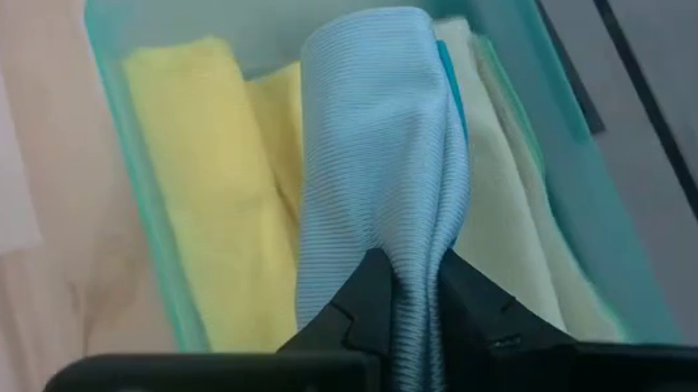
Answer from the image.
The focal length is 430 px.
(1) What's the depth of the surface at (401,239) in this frame?
Solution: Along the camera's viewing axis, the surface at (401,239) is 3.6 in out.
(2) Camera distance of the surface at (249,203)?
Solution: The depth of the surface at (249,203) is 6.4 in.
(3) I need the actual distance from the surface at (445,384) to the surface at (422,116), not the on-screen one.
Solution: A straight line from the surface at (445,384) to the surface at (422,116) would be 2.4 in long.
(4) Camera distance of the surface at (472,297)?
Solution: The estimated depth of the surface at (472,297) from the camera is 3.0 in.
(5) Can you estimate how far the surface at (472,297) is from the surface at (401,239)?
Solution: Between the surface at (401,239) and the surface at (472,297), the distance is 0.8 in.
(6) What is the depth separation between the surface at (445,384) and the surface at (422,116), the farther of the two?
Solution: Taking the surface at (445,384) as the reference, the surface at (422,116) is farther away by 0.9 in.
